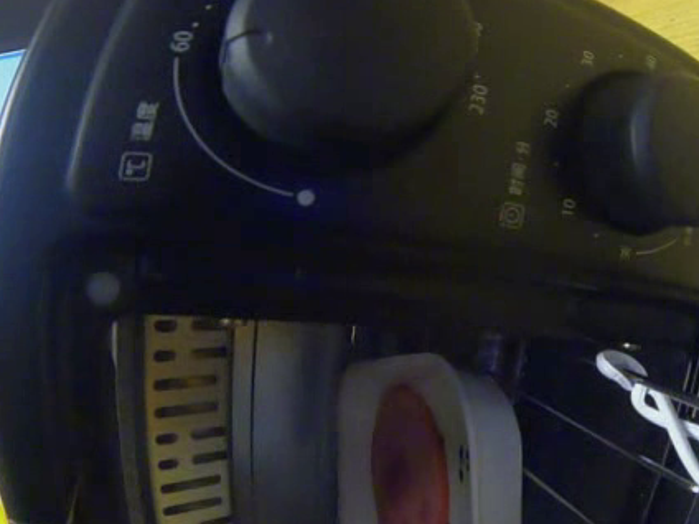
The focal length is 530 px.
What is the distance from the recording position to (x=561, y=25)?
0.303 feet

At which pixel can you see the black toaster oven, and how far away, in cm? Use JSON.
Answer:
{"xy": [396, 152], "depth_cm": 8.4}

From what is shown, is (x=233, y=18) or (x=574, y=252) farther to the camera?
(x=574, y=252)

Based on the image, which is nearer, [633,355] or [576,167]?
[576,167]

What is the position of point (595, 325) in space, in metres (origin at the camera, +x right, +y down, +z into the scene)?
(0.053, 0.015, 0.105)

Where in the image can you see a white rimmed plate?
[429, 481]

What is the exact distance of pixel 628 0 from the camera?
0.23m

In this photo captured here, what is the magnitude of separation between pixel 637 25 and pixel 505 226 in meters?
0.07

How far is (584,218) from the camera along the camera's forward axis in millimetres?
96

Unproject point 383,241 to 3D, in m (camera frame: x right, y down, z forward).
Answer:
(0.006, -0.004, 0.089)

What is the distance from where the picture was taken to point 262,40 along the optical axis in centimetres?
7.1

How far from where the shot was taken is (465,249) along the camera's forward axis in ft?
0.30

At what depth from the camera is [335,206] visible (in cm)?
8.6

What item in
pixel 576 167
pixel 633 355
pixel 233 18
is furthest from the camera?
pixel 633 355

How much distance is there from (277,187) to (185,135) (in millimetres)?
18

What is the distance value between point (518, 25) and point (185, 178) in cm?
6.7

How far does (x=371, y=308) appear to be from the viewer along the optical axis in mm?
96

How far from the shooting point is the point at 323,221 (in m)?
0.09
